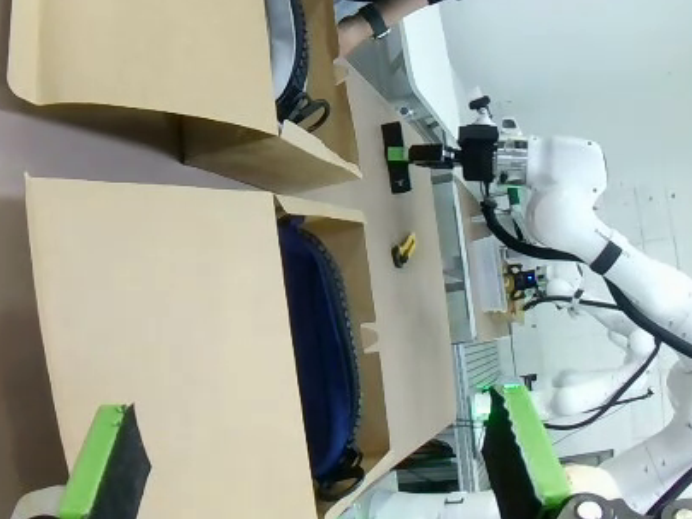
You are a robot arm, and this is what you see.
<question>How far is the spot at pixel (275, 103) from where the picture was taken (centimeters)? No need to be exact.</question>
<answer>The depth is 47 centimeters.</answer>
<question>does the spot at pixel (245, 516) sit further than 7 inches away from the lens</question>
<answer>Yes.</answer>
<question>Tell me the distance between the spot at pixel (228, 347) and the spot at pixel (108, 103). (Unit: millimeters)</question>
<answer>They're about 159 millimeters apart.</answer>
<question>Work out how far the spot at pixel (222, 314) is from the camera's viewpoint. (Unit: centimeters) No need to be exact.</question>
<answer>It's 36 centimeters away.</answer>
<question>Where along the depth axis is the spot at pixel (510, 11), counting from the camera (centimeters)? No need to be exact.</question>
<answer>About 297 centimeters.</answer>
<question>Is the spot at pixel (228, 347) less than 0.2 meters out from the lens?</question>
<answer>No.</answer>
